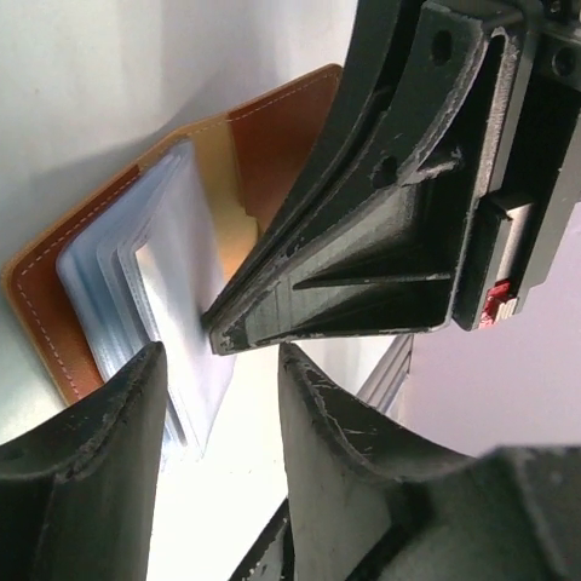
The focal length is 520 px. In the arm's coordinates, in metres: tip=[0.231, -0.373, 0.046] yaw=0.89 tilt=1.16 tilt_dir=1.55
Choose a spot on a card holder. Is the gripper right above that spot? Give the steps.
Card holder: at (254, 139)
Where the gripper would land: (114, 331)
Error right in the image ≈ 0.060 m
Error up in the image ≈ 0.060 m
Image right, in the arm's axes = (cos(yaw), sin(yaw)) = (cos(0.89), sin(0.89)) = (0.629, 0.777)
Image up, in the arm's axes = (-sin(yaw), cos(yaw)) = (-0.777, 0.629)
Move = error right · image right + error up · image up = 0.060 · (0.629, 0.777) + 0.060 · (-0.777, 0.629) = (-0.009, 0.084) m
New position = tip + move = (0.231, -0.373) + (-0.009, 0.084) = (0.222, -0.289) m
Distance to move = √((-0.009)² + 0.084²) = 0.084 m
Lined up (within 0.02 m)? 0.084 ≥ 0.02, so no
